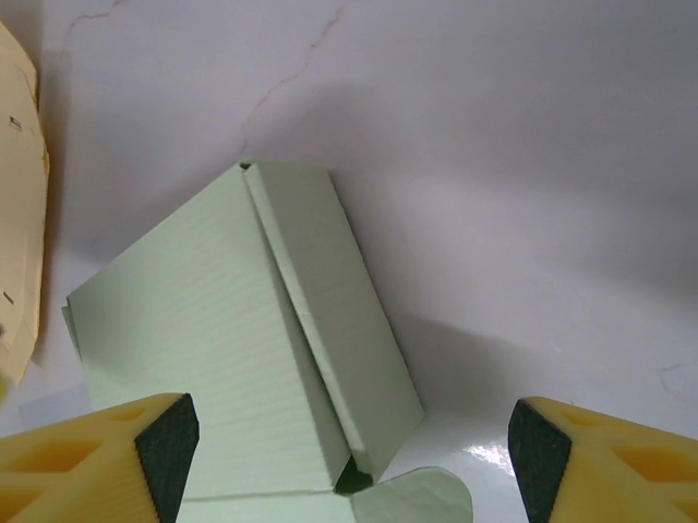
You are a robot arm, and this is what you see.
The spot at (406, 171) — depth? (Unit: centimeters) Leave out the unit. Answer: 15.1
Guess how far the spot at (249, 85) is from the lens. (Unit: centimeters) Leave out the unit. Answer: 18.4
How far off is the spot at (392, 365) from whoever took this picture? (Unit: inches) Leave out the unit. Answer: 6.0
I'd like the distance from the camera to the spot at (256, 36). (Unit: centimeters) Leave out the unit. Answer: 17.9
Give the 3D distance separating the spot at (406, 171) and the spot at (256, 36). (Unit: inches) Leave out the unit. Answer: 3.6
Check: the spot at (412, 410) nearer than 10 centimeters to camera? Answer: nope
